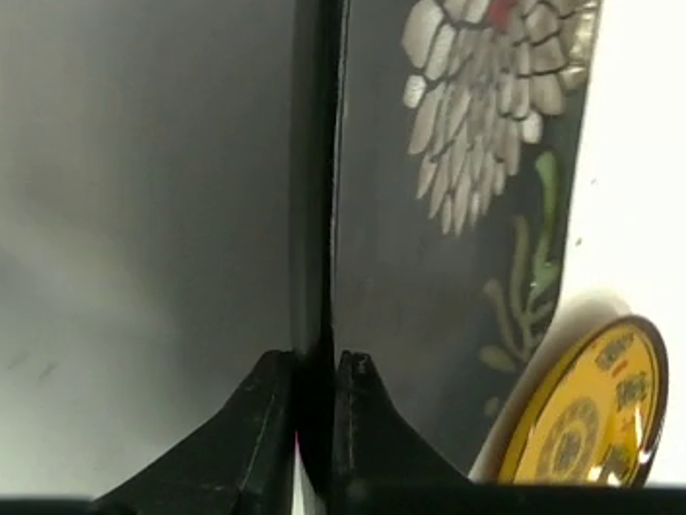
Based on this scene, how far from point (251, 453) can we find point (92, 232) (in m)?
0.117

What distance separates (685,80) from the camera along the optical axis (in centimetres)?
40.1

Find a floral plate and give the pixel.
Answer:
(498, 102)

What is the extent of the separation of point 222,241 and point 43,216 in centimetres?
5.3

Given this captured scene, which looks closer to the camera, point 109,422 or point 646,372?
point 109,422

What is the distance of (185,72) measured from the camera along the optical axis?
20.2cm

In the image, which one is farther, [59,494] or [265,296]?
[265,296]

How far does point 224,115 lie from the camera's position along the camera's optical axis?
0.697 ft

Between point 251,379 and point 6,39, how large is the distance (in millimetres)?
102

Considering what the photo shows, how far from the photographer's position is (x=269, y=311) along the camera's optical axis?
237 mm

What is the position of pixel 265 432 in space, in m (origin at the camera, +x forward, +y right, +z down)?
(0.100, -0.010, 0.023)

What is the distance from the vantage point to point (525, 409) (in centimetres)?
33.7

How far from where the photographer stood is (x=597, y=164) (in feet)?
1.162

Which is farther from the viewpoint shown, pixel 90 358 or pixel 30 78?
pixel 90 358

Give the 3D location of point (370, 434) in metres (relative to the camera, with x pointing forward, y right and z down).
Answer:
(0.098, 0.004, 0.023)

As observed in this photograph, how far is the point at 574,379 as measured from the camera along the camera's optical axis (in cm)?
34.5

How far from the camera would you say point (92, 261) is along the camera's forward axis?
0.194 metres
